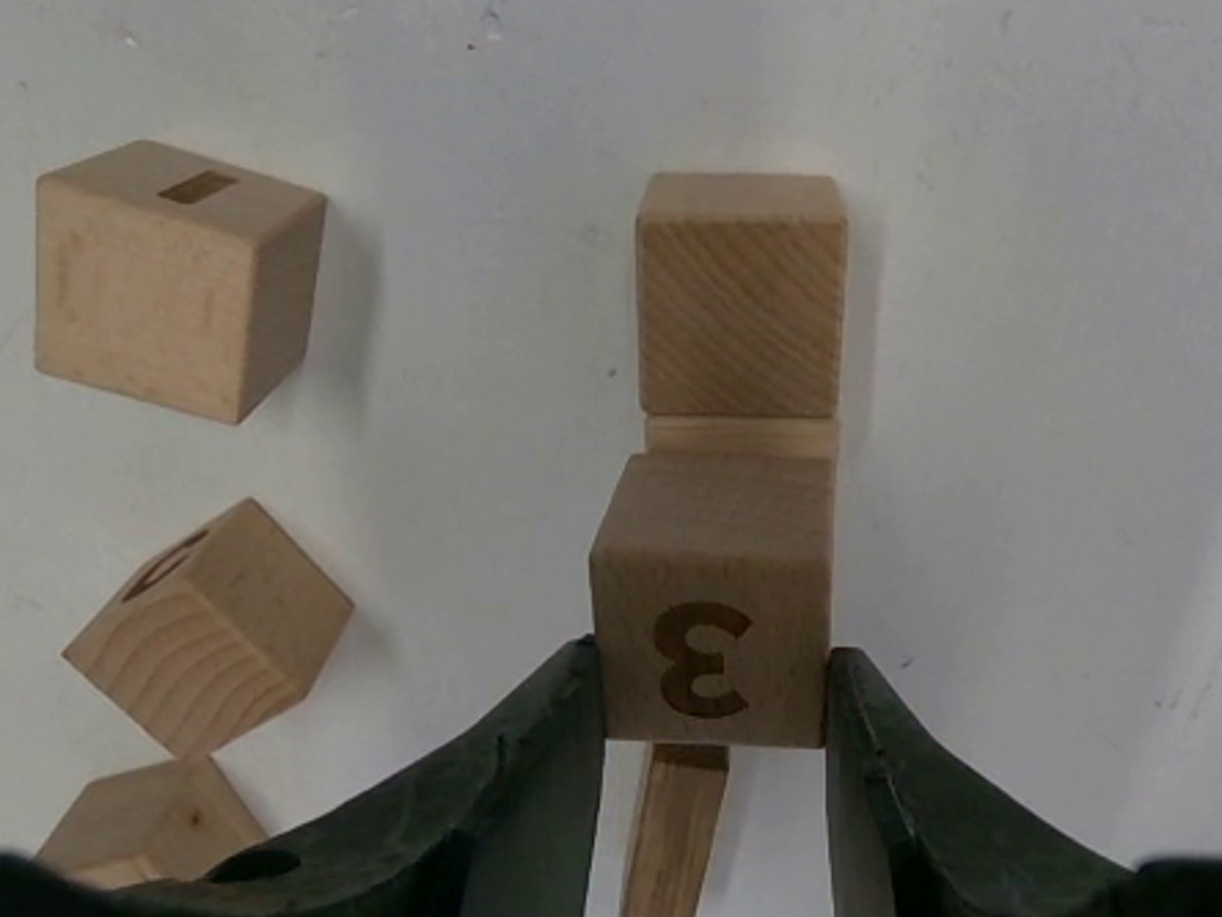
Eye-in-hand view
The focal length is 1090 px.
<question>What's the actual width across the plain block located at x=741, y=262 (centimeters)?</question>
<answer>About 2.9 cm</answer>
